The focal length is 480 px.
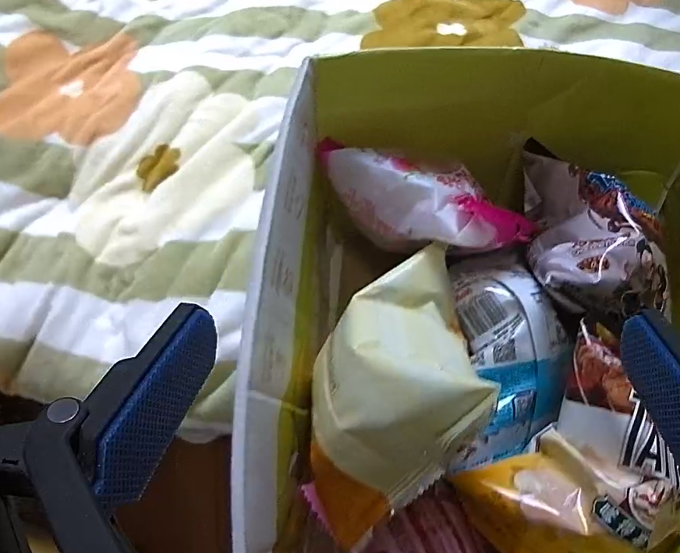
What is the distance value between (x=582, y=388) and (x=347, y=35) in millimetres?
605

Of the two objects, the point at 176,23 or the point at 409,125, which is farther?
the point at 176,23

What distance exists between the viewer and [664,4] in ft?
2.230

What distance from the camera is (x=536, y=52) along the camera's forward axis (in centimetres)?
21.0

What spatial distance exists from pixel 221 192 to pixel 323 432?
0.404 meters

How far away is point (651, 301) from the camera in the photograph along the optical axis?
20.8 centimetres

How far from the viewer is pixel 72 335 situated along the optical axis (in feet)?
1.494

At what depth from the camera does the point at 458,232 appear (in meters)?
0.218

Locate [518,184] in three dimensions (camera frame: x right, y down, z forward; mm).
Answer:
(111, -56, 282)

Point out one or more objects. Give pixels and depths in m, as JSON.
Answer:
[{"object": "bed", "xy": [123, 70], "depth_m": 0.606}, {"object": "open yellow-green cardboard box", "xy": [498, 93], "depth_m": 0.230}, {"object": "pink strawberry packet", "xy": [412, 196], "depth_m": 0.231}]

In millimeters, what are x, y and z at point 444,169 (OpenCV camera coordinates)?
(56, -57, 248)

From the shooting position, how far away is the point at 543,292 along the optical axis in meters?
0.214

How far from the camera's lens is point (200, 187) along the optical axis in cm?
53.0

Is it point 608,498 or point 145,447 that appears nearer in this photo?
point 145,447

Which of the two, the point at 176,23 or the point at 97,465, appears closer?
the point at 97,465

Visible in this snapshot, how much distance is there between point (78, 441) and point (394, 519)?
151mm

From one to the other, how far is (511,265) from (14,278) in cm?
52.8

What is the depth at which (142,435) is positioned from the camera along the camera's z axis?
8.3 centimetres
